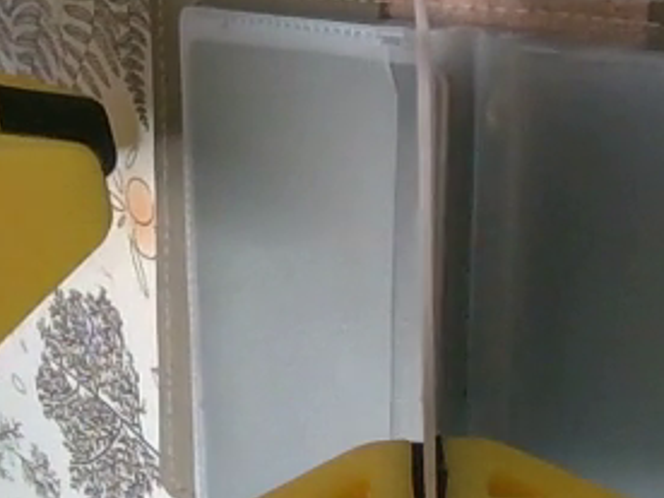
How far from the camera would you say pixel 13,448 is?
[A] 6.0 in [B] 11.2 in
[B] 11.2 in
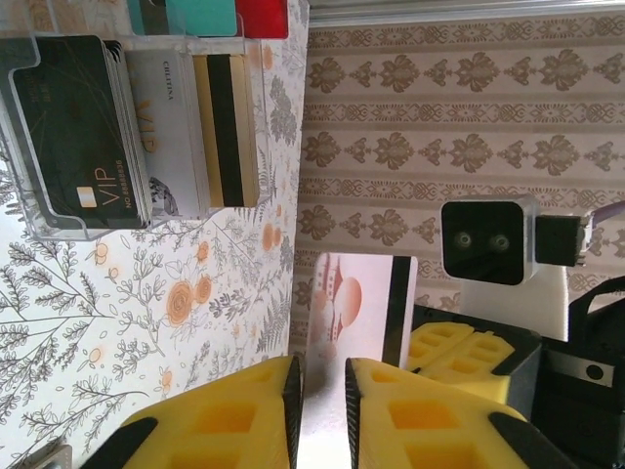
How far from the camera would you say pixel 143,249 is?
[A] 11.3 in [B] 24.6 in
[A] 11.3 in
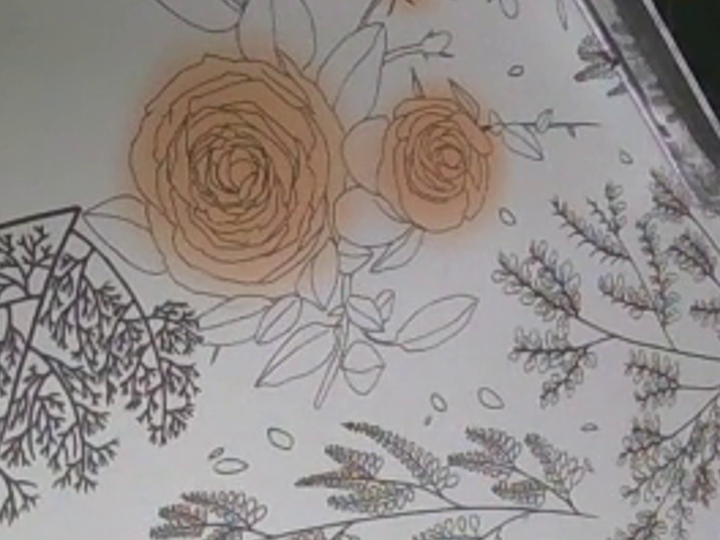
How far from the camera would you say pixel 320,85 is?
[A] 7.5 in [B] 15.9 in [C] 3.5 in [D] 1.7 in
[A] 7.5 in
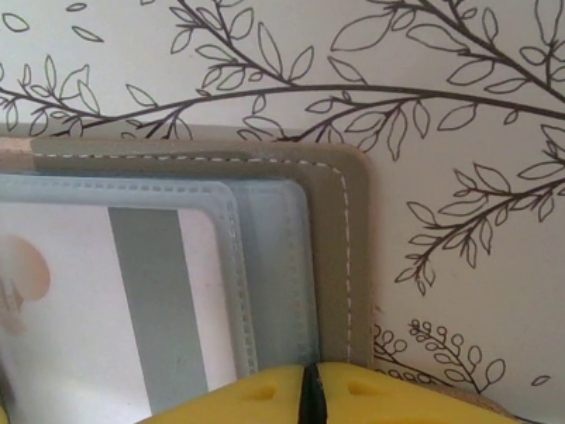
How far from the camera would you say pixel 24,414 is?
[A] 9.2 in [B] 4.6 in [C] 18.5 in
[B] 4.6 in
